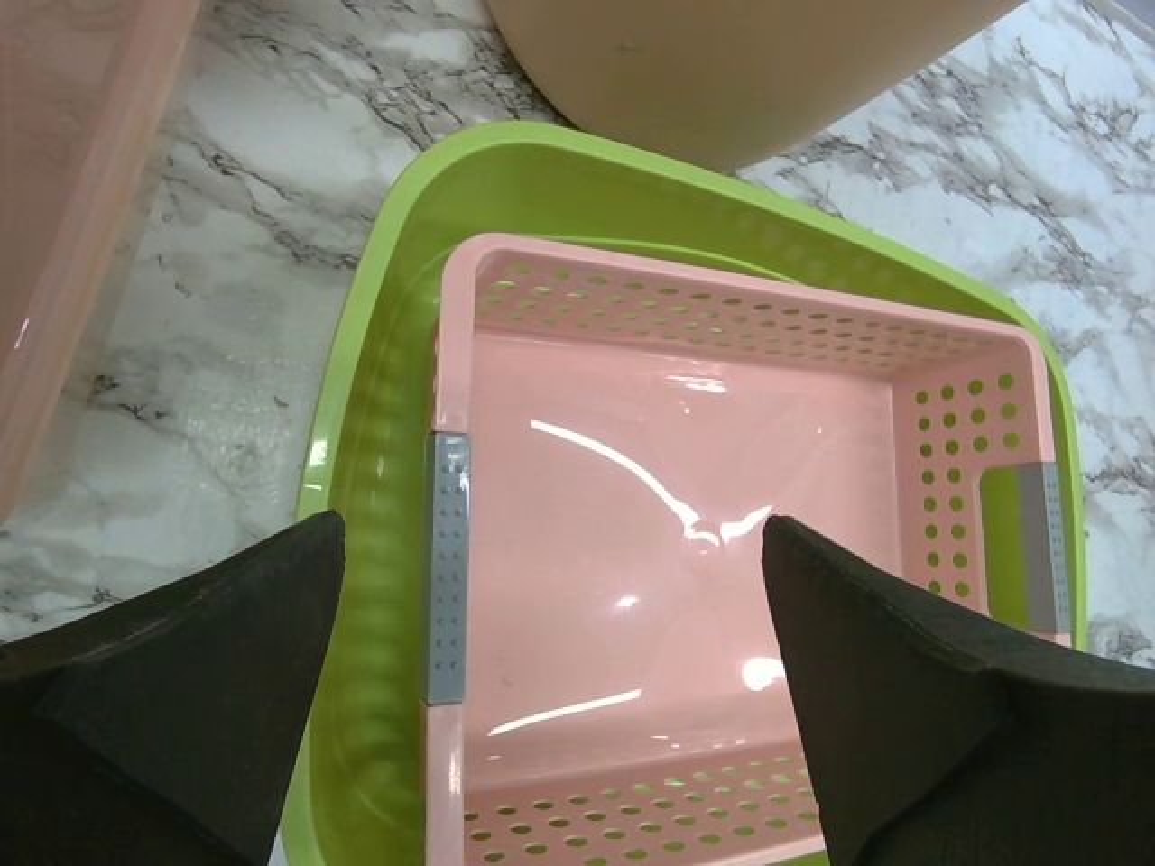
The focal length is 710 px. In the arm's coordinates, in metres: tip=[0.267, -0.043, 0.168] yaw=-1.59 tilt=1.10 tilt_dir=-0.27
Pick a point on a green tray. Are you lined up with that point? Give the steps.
Green tray: pixel (524, 179)
Going straight down, the gripper lands at: (460, 539)
Error right in the image ≈ 0.023 m
Error up in the image ≈ 0.130 m
Image right, in the arm's axes = (cos(yaw), sin(yaw)) = (cos(-1.59), sin(-1.59)) = (-0.019, -1.000)
Image up, in the arm's axes = (-sin(yaw), cos(yaw)) = (1.000, -0.019)
Move = error right × image right + error up × image up = 0.023 × (-0.019, -1.000) + 0.130 × (1.000, -0.019) = (0.130, -0.025) m
New position = tip + move = (0.267, -0.043) + (0.130, -0.025) = (0.397, -0.068) m
Distance to move = √(0.130² + (-0.025)²) = 0.132 m
Lined up (within 0.02 m)? 0.132 ≥ 0.02, so no
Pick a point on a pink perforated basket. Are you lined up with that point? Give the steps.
Pink perforated basket: pixel (636, 406)
Going straight down, the gripper lands at: (460, 539)
Error right in the image ≈ 0.106 m
Error up in the image ≈ 0.067 m
Image right, in the arm's axes = (cos(yaw), sin(yaw)) = (cos(-1.59), sin(-1.59)) = (-0.019, -1.000)
Image up, in the arm's axes = (-sin(yaw), cos(yaw)) = (1.000, -0.019)
Move = error right × image right + error up × image up = 0.106 × (-0.019, -1.000) + 0.067 × (1.000, -0.019) = (0.065, -0.107) m
New position = tip + move = (0.267, -0.043) + (0.065, -0.107) = (0.332, -0.150) m
Distance to move = √(0.065² + (-0.107)²) = 0.125 m
Lined up (within 0.02 m)? 0.125 ≥ 0.02, so no
